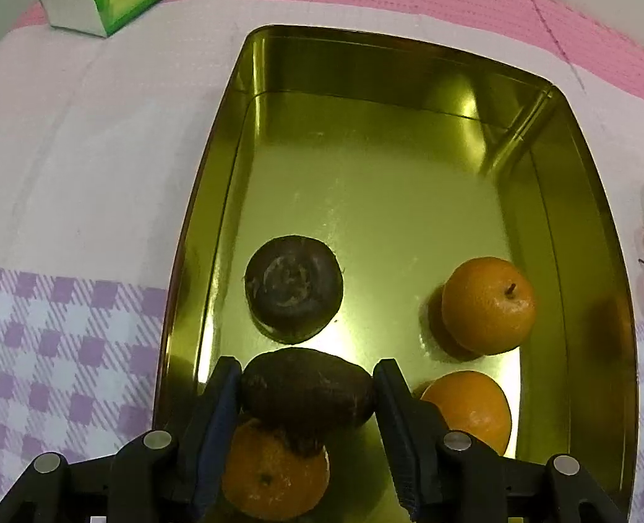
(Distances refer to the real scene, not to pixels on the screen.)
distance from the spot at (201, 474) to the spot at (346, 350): 93 mm
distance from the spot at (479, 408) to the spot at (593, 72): 357 mm
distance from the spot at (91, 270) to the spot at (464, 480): 171 mm
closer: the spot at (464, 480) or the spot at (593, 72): the spot at (464, 480)
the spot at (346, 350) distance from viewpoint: 154 mm
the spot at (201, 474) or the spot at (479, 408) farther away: the spot at (479, 408)
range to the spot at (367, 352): 155 mm
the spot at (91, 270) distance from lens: 156 mm
